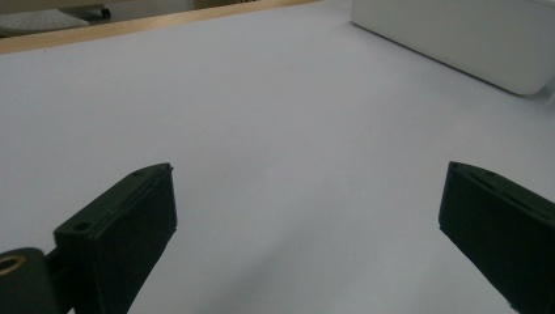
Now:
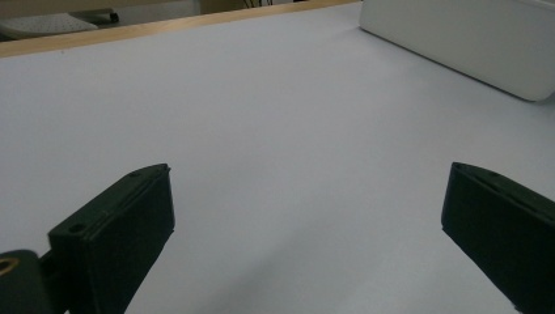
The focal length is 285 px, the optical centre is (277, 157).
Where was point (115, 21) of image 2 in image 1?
[107, 17]
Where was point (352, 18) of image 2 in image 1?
[343, 13]
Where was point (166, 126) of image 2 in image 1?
[151, 126]
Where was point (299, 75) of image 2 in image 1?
[288, 71]
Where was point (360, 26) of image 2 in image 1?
[352, 21]
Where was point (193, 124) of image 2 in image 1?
[178, 124]
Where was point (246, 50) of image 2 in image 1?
[235, 47]
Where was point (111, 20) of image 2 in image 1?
[103, 16]
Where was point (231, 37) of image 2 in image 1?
[220, 33]
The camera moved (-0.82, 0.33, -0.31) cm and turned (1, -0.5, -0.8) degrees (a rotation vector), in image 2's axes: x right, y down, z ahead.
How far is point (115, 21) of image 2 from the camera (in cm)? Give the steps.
Same point in image 1: (107, 17)
Lens distortion: small
Corrected for the turn = (107, 17) rotated by (-1, 0.5, 0.8) degrees = (114, 22)
Shift in x = 114 - 115 = -1 px, too small to triangulate
Estimated depth ≈ 180.8 cm
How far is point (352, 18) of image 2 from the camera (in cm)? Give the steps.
Same point in image 1: (343, 13)
Lens distortion: small
Corrected for the turn = (343, 13) rotated by (-1, 0.5, 0.8) degrees = (347, 20)
Shift in x = 347 - 352 = -5 px, too small to triangulate
Estimated depth ≈ 47.9 cm
